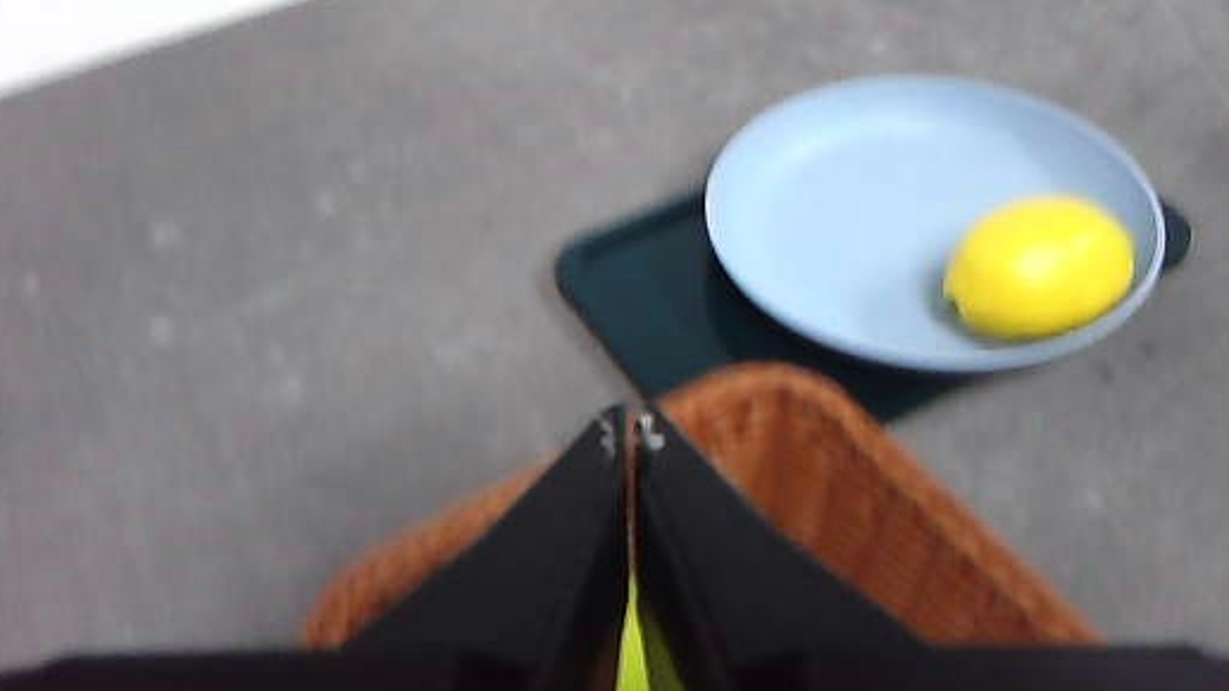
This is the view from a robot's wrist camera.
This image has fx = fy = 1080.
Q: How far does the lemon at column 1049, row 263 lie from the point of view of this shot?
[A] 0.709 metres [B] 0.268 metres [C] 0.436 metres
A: [C]
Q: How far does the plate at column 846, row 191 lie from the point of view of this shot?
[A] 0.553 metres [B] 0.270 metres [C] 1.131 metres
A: [A]
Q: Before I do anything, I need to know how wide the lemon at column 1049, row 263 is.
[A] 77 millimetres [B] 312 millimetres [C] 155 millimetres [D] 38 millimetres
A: [A]
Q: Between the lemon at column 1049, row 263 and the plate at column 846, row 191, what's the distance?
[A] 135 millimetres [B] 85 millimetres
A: [A]
